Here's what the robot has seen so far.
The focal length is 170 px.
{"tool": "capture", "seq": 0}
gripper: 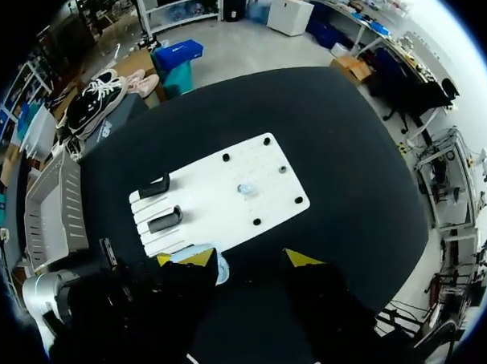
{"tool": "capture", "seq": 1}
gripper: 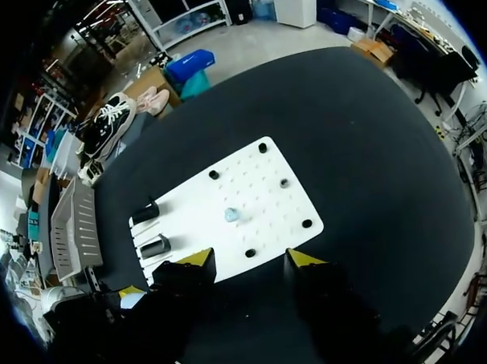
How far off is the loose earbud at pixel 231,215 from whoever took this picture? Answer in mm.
195 mm.
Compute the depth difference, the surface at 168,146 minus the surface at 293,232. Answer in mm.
98 mm.
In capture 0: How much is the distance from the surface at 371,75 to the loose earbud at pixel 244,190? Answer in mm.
It's about 2399 mm.
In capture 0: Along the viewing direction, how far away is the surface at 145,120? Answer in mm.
Roughly 325 mm.
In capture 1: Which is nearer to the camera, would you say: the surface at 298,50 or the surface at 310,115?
Closer: the surface at 310,115
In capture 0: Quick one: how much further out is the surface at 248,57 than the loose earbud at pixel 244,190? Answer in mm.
1218 mm.
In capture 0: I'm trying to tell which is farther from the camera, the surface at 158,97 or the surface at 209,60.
Farther: the surface at 209,60
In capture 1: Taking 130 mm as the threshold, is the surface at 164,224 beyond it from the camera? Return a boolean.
true
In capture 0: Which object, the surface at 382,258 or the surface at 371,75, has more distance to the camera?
The surface at 371,75 is deeper.
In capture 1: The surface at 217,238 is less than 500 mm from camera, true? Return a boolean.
true
